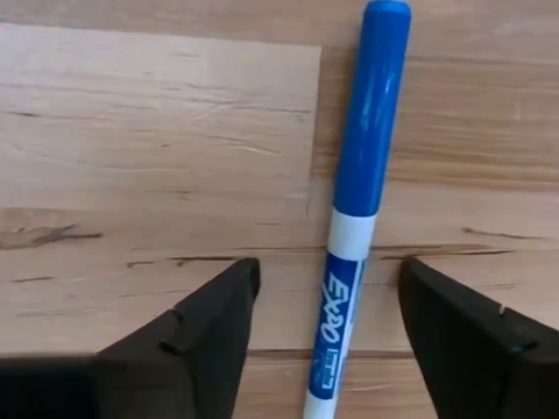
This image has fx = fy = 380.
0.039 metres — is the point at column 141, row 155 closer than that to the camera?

No

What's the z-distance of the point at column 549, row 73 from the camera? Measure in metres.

0.076 metres

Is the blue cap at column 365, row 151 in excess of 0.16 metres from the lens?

No

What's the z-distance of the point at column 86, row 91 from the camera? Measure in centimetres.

7.6 centimetres

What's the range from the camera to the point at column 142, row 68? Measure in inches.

2.9 inches

